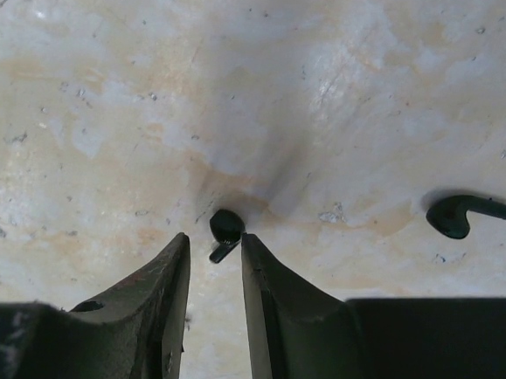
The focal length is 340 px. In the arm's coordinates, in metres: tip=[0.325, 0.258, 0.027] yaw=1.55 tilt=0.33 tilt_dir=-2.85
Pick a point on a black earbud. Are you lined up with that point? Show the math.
Black earbud: pixel (447, 216)
Spot straight below the gripper: (219, 228)
Offset right in the picture ≈ 0.091 m
Offset up in the picture ≈ 0.019 m
Picture right, in the arm's axes = (cos(yaw), sin(yaw)) = (cos(1.55), sin(1.55)) = (0.021, 1.000)
Picture up, in the arm's axes = (-sin(yaw), cos(yaw)) = (-1.000, 0.021)
Move = offset right * picture right + offset up * picture up = 0.091 * (0.021, 1.000) + 0.019 * (-1.000, 0.021) = (-0.017, 0.091) m
Target = tip + move = (0.325, 0.258) + (-0.017, 0.091) = (0.308, 0.349) m
Length of the move = sqrt((-0.017)^2 + 0.091^2) = 0.093 m
Lined up (within 0.02 m)? 0.093 >= 0.02, so no
